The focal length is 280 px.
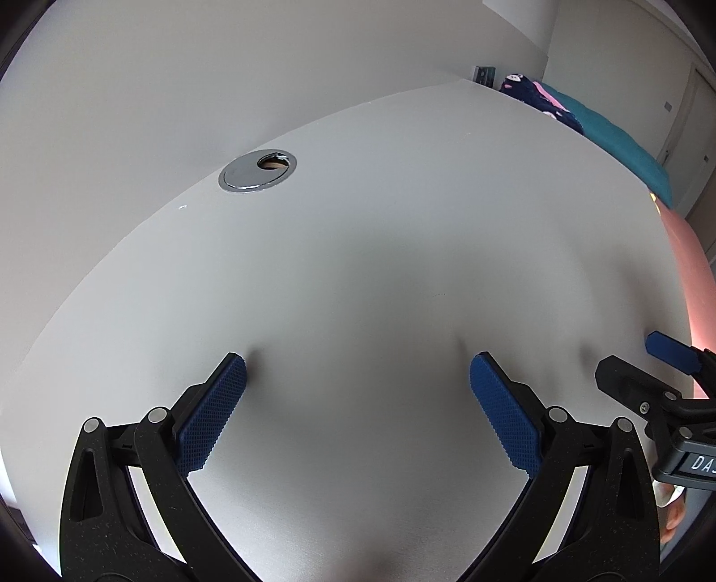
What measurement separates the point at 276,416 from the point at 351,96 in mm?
331

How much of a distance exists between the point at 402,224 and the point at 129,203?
20.6 centimetres

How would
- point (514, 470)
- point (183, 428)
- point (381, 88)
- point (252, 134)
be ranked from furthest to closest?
1. point (381, 88)
2. point (252, 134)
3. point (514, 470)
4. point (183, 428)

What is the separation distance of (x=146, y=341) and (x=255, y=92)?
212 millimetres

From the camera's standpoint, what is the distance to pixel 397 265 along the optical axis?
0.496 ft

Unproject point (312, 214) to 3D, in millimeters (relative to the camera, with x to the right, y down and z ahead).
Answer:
(-31, -46, 170)

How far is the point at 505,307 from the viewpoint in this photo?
0.138 m

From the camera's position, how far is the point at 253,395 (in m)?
0.110

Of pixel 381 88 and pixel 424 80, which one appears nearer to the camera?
pixel 381 88

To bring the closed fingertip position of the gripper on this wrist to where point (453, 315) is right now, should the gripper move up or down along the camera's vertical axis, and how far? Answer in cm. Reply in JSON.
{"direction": "up", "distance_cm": 2.0}

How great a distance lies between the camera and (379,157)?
212 mm

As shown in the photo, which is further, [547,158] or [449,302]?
[547,158]

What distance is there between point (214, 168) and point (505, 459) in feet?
0.932

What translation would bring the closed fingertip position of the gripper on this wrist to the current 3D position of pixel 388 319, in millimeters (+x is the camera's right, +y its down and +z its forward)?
(14, -18, 3)

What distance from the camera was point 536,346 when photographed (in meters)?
0.124

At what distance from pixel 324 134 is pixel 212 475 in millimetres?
271

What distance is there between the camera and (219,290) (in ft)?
0.455

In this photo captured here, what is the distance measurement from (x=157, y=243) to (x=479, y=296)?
21.2cm

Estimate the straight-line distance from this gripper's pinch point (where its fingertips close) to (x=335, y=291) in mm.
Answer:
36

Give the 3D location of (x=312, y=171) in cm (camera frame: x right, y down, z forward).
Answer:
(-3.6, -8.7, 19.6)

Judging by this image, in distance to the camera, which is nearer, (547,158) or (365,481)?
(365,481)

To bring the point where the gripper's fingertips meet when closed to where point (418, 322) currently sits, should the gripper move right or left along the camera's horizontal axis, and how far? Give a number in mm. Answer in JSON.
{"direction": "right", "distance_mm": 29}

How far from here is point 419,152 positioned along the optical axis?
222 millimetres

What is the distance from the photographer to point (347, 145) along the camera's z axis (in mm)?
221

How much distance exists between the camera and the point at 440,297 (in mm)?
141

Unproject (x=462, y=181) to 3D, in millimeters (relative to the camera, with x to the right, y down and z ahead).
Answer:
(83, -84, 201)

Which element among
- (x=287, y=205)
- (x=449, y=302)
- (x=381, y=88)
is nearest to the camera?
(x=449, y=302)
